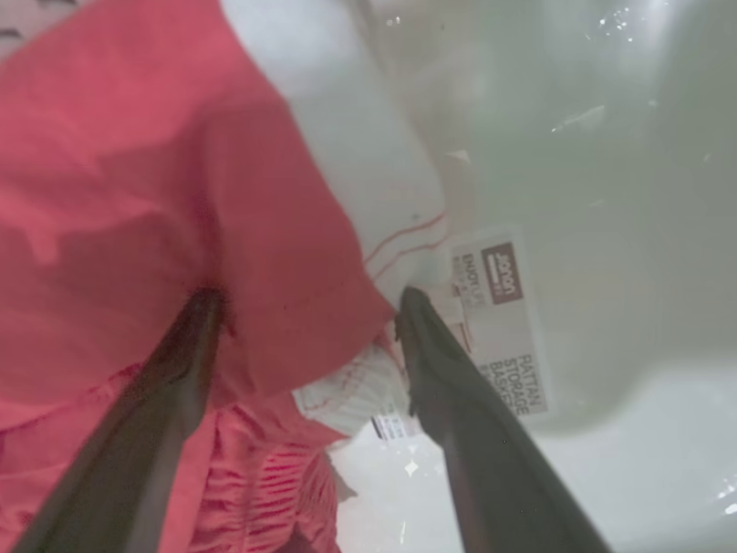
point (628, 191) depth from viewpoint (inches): 4
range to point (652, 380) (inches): 5
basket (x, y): (700, 443)
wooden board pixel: Not in the image
